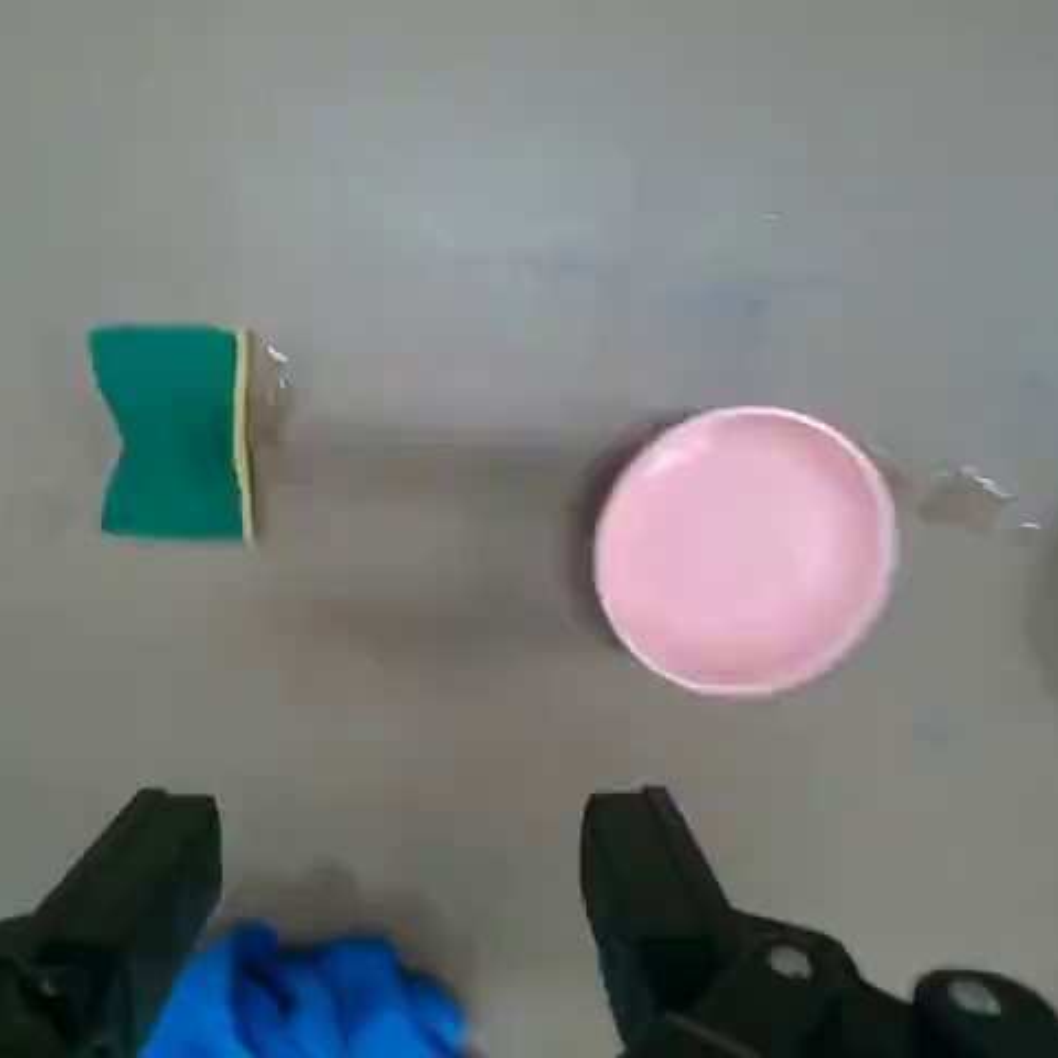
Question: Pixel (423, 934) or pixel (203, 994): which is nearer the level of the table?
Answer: pixel (423, 934)

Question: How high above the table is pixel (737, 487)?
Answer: 0.015 metres

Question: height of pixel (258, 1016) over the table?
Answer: 0.031 metres

